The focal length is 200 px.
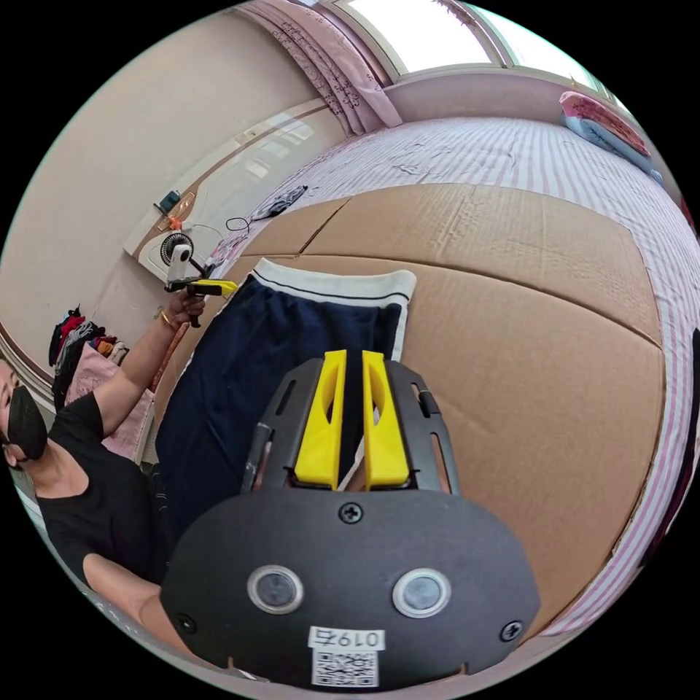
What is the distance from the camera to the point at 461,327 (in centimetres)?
19.0

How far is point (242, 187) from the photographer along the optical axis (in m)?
0.989

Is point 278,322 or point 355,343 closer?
point 355,343

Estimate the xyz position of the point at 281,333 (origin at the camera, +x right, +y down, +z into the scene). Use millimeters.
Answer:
(-108, -35, 300)

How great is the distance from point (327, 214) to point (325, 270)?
26.6 centimetres

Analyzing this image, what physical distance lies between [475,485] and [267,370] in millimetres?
286

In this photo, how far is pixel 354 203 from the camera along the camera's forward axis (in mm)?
439

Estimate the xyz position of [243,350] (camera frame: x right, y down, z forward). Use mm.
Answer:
(-199, -12, 342)

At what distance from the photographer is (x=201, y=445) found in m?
0.302

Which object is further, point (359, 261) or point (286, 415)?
point (359, 261)

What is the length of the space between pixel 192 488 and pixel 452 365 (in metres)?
0.487

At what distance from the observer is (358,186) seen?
56.2 centimetres

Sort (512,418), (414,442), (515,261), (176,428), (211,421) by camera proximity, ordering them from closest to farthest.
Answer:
(414,442) → (512,418) → (515,261) → (211,421) → (176,428)

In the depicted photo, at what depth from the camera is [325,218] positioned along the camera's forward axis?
46.7 cm

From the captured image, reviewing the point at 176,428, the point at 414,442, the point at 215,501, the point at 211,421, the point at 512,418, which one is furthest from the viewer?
the point at 176,428

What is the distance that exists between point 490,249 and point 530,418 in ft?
0.682

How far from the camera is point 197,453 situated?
30.1 centimetres

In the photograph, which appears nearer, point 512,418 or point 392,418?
point 392,418

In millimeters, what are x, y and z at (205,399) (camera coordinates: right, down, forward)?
(-302, 88, 350)

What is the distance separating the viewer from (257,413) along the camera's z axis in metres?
0.262

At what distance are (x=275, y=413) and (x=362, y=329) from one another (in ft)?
0.535

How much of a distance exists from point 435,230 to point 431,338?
193 millimetres

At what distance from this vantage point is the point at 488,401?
150mm
